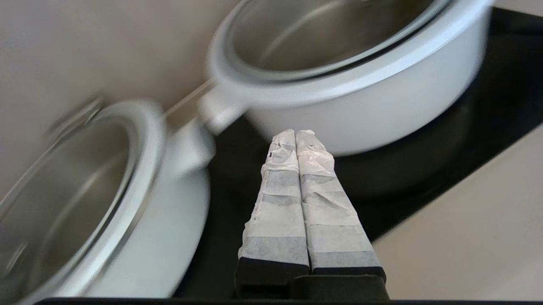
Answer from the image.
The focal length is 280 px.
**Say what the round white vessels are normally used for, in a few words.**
Cooking food

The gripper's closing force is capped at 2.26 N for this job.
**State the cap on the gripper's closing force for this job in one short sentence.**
The gripper's closing force is capped at 2.26 N.

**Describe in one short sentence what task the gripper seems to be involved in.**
The gripper seems to be moving over or reaching toward the cookware, perhaps to handle a pot.

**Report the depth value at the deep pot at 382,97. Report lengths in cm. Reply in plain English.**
Its depth is about 25.0cm.

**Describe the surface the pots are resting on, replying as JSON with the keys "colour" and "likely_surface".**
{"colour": "black", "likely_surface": "stovetop"}

